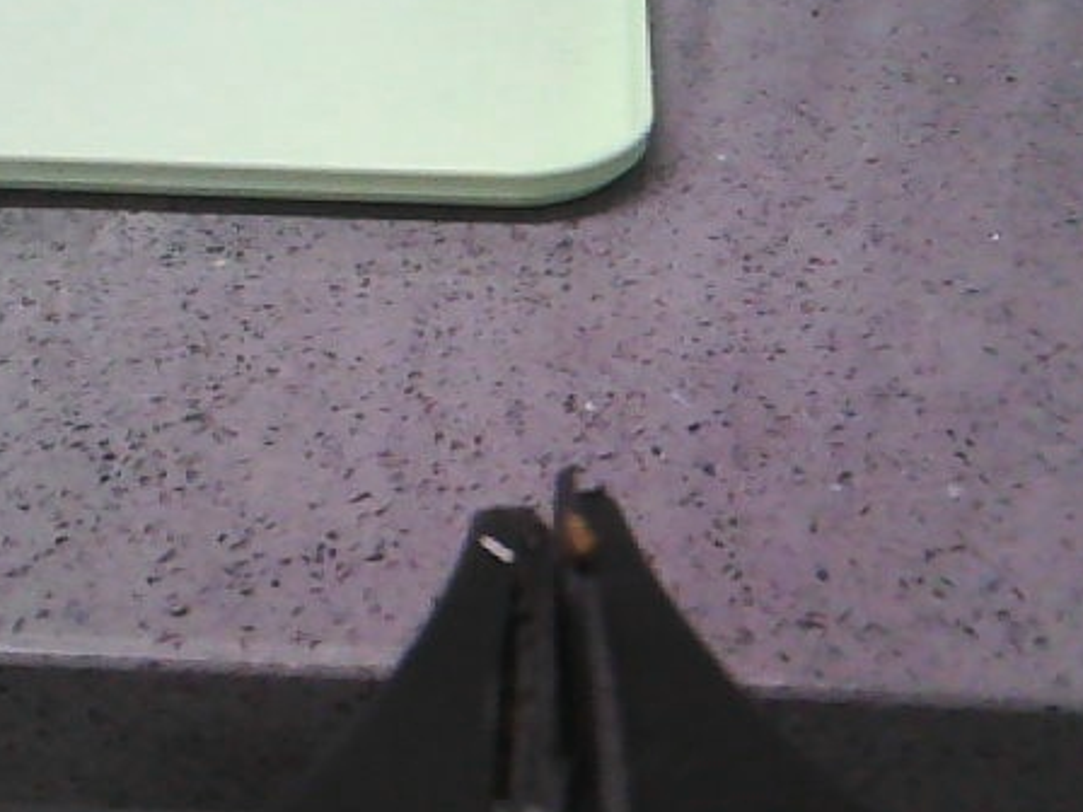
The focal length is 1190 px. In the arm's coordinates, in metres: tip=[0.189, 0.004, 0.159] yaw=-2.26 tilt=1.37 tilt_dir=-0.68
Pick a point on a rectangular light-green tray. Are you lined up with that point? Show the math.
Rectangular light-green tray: at (199, 18)
Spot straight below the gripper: below the image
Gap right in the image ≈ -0.110 m
Gap up in the image ≈ 0.283 m
Image right, in the arm's axes = (cos(yaw), sin(yaw)) = (cos(-2.26), sin(-2.26)) = (-0.636, -0.772)
Image up, in the arm's axes = (-sin(yaw), cos(yaw)) = (0.772, -0.636)
Move = gap right × image right + gap up × image up = -0.110 × (-0.636, -0.772) + 0.283 × (0.772, -0.636) = (0.288, -0.095) m
New position = tip + move = (0.189, 0.004) + (0.288, -0.095) = (0.477, -0.091) m
Distance to move = √(0.288² + (-0.095)²) = 0.303 m
Lined up (within 0.02 m)? 0.303 ≥ 0.02, so no
